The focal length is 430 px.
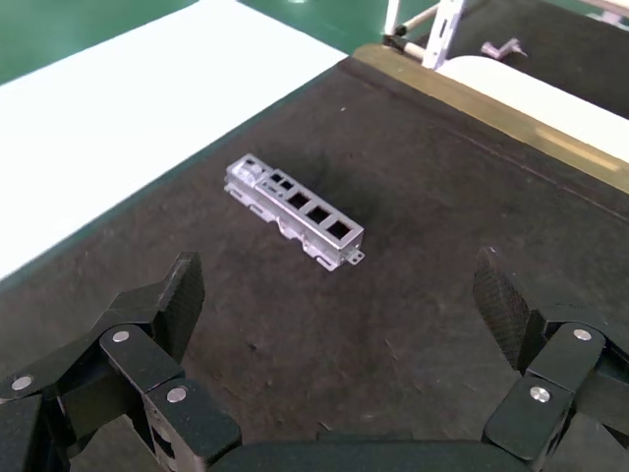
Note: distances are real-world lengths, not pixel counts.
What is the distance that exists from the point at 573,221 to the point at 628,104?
110.1 cm

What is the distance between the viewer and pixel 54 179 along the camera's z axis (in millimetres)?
393

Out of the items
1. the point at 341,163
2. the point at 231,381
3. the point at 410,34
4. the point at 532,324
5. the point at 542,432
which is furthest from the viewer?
the point at 410,34

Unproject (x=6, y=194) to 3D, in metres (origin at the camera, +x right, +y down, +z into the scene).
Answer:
(-0.271, -0.037, 0.372)

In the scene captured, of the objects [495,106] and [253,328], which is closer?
[253,328]

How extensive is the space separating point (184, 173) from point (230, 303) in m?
0.136

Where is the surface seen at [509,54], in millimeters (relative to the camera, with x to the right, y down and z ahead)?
(563, -524, 1236)

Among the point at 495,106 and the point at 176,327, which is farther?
the point at 495,106

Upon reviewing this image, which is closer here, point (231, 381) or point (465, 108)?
point (231, 381)

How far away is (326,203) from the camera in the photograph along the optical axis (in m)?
0.359

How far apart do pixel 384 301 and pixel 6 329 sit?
0.260 m

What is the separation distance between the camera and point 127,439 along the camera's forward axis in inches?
9.79

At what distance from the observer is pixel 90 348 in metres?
0.104

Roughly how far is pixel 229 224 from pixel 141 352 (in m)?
0.249

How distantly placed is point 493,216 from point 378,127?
0.137 m

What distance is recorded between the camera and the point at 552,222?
1.157ft

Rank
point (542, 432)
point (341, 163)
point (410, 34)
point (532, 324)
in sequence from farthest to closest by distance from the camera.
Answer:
1. point (410, 34)
2. point (341, 163)
3. point (532, 324)
4. point (542, 432)

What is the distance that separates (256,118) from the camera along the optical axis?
0.414 meters

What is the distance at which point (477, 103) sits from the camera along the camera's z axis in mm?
422

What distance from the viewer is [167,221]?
34.3 centimetres

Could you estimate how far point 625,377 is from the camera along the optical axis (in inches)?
3.85

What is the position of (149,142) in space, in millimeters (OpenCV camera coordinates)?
(-177, -101, 460)

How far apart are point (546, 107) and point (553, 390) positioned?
0.501m
